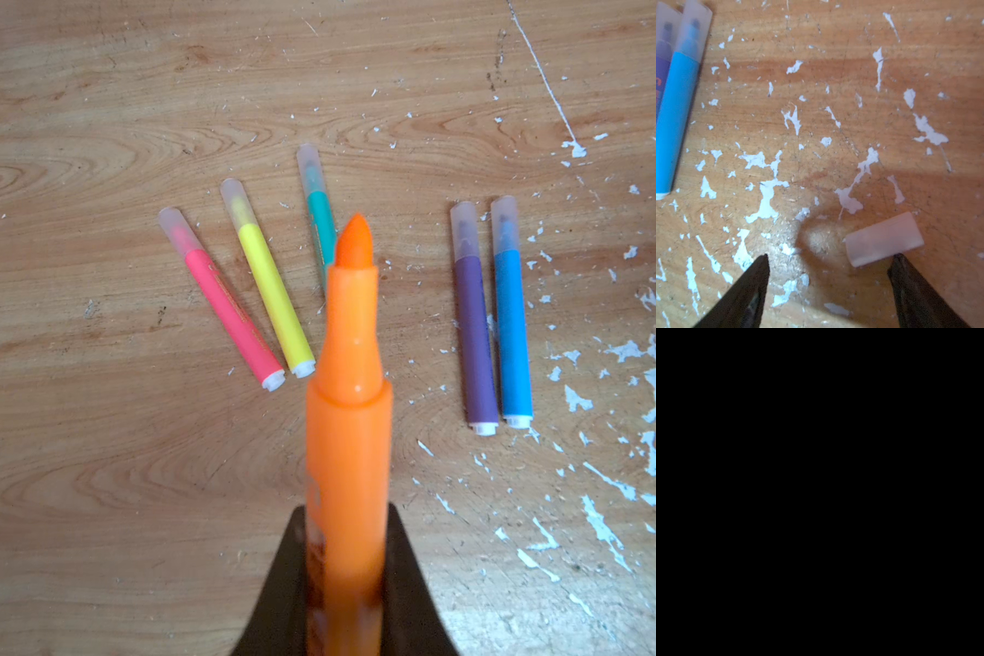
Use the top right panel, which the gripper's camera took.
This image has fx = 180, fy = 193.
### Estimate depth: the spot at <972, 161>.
8.7 centimeters

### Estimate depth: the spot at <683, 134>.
14.6 centimeters

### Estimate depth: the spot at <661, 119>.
13.5 centimeters

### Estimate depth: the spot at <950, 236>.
9.0 centimeters

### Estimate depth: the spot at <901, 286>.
8.2 centimeters

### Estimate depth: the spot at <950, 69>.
9.0 centimeters

